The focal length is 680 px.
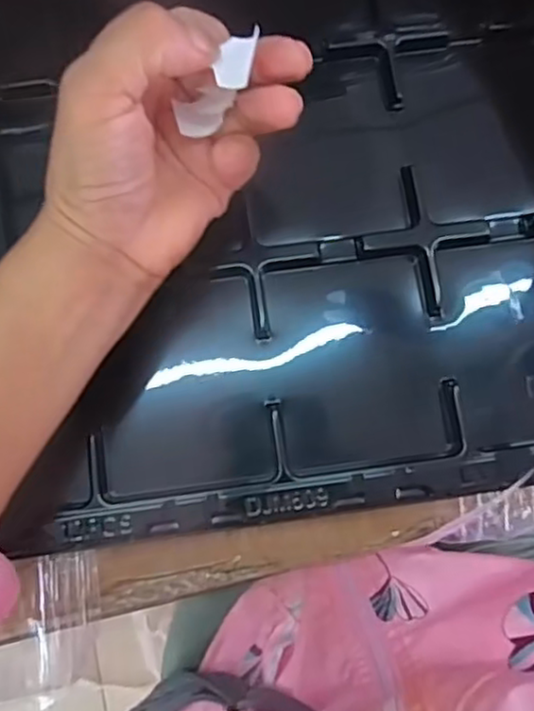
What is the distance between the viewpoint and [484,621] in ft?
1.19

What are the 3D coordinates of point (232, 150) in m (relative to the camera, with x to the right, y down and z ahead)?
(-0.013, -0.077, 0.247)

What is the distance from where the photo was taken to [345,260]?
0.32 m

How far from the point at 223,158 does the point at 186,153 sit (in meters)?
0.01

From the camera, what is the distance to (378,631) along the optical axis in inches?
15.81

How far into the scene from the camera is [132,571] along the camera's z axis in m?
0.35

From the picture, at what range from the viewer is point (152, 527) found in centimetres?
29.8

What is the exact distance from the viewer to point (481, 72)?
1.161ft

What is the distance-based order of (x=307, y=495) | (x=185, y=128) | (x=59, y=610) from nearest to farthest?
1. (x=185, y=128)
2. (x=307, y=495)
3. (x=59, y=610)

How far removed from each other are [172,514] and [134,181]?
0.491ft

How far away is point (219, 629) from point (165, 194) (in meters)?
0.35

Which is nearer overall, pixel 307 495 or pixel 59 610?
pixel 307 495

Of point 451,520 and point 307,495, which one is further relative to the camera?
point 451,520

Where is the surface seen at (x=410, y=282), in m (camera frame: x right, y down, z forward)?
(0.070, -0.037, 0.334)

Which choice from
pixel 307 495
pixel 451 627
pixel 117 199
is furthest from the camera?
pixel 451 627

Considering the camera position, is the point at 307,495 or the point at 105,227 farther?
the point at 307,495

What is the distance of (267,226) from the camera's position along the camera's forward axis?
394 millimetres

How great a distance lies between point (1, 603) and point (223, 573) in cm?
11.9

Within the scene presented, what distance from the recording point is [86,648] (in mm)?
1050

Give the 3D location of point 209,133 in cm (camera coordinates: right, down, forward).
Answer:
(-2.1, -8.1, 23.8)

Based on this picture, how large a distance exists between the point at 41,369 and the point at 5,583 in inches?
3.47

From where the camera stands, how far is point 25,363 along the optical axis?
227 millimetres

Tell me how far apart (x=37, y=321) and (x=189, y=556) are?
0.17 m
